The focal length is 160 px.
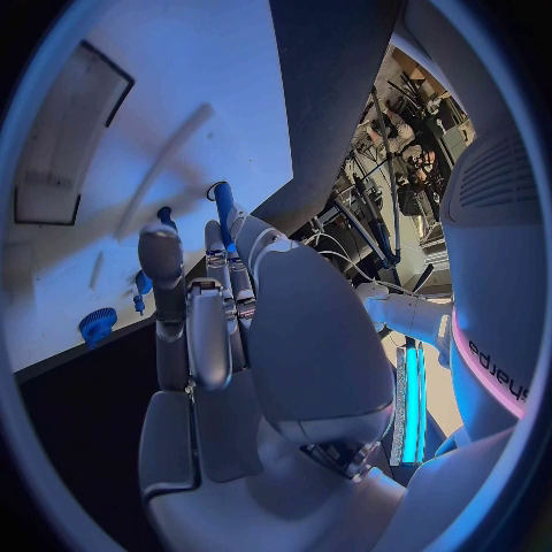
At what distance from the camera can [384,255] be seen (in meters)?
0.564

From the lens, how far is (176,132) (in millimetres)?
67

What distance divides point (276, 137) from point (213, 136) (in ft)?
0.222

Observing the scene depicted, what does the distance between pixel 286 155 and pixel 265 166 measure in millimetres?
32

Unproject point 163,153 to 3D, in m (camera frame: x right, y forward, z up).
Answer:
(-0.066, 0.071, 0.060)

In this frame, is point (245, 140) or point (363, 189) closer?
point (245, 140)

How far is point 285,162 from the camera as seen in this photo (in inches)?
6.89

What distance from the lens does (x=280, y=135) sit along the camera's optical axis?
12.7 centimetres

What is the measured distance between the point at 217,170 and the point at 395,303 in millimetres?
472

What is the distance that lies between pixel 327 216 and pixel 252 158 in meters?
1.270

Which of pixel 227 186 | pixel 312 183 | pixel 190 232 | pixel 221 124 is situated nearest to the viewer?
pixel 221 124

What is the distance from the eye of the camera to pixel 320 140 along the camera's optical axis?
175mm

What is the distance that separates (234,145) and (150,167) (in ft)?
0.214

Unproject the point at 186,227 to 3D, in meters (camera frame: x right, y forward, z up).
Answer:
(-0.090, 0.147, 0.040)

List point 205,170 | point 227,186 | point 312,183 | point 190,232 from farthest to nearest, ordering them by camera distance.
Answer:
1. point 312,183
2. point 190,232
3. point 227,186
4. point 205,170

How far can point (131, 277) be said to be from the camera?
0.137 meters

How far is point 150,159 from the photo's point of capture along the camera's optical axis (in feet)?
0.221

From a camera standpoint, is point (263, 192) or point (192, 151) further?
point (263, 192)

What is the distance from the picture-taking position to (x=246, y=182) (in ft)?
0.520

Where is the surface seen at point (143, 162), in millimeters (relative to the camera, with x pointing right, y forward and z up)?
(-78, 66, 55)

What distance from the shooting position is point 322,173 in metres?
0.274

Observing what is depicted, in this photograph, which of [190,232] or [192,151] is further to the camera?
[190,232]

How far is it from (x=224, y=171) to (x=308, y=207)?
36.1cm
